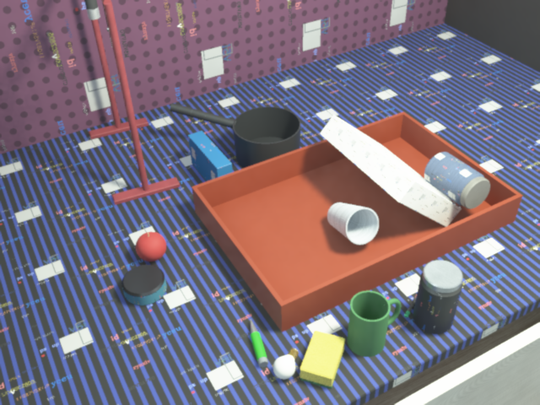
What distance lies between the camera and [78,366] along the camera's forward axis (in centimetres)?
108.3

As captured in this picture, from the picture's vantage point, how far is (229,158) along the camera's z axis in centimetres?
155.7

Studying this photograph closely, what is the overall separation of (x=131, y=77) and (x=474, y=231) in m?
0.990

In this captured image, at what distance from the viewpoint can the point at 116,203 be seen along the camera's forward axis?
1.422 m

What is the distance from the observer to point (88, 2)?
1306mm

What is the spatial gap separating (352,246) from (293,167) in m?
0.276

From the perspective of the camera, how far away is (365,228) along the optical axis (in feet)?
4.216

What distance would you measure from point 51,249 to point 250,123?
58.8 centimetres

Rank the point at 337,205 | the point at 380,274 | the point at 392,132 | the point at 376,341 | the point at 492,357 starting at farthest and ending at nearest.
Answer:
the point at 392,132
the point at 337,205
the point at 380,274
the point at 376,341
the point at 492,357

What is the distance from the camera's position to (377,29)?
200.6cm

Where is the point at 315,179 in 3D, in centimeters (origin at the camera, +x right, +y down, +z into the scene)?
(11.3, -5.7, 147.5)

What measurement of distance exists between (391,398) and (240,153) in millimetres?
963

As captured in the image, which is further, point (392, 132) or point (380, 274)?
point (392, 132)

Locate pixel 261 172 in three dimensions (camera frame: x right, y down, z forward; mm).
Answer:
(-21, -71, 1420)

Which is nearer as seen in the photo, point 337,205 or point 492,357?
point 492,357

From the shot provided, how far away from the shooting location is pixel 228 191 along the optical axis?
1401 millimetres

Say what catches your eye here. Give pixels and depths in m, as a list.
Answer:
- marker [258, 346]: 1.084 m
- box [207, 157]: 1.413 m

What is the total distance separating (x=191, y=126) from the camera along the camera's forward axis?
66.08 inches
